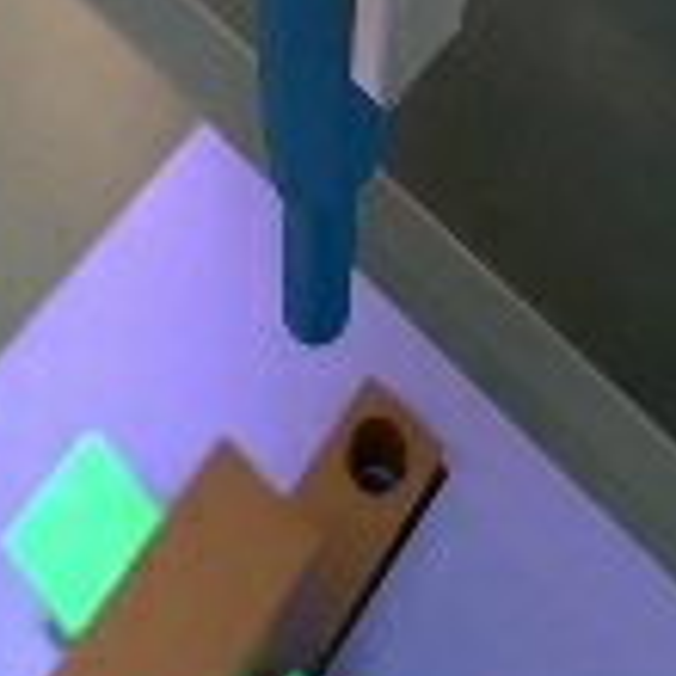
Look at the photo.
At what distance from the camera does the surface at (x=623, y=414) appear in inches? Format: JSON -> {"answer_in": 14.9}
At what distance from the camera does the surface at (x=531, y=384) appear in inches? Format: JSON -> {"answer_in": 15.0}
At what distance from the camera does the surface at (x=488, y=285) appear in inches? Format: JSON -> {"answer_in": 15.6}
At what distance from the camera does the surface at (x=255, y=261) appear in inches? Format: JSON -> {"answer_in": 13.2}
